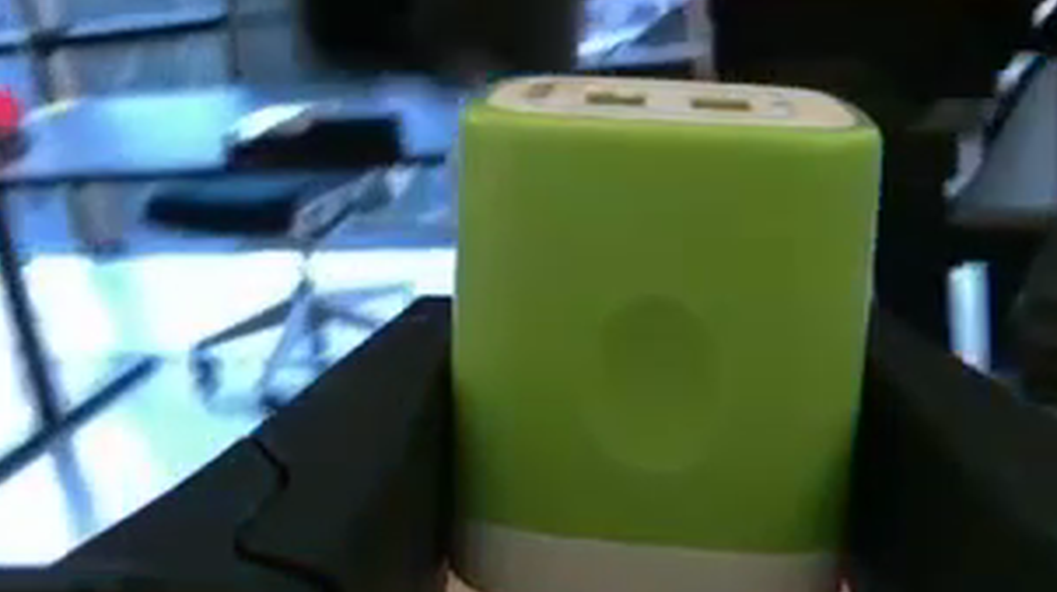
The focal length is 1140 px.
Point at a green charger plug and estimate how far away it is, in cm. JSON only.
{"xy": [666, 197], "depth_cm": 8.5}
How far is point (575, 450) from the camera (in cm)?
8.9
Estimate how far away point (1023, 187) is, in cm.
92.9
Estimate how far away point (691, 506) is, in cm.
8.9
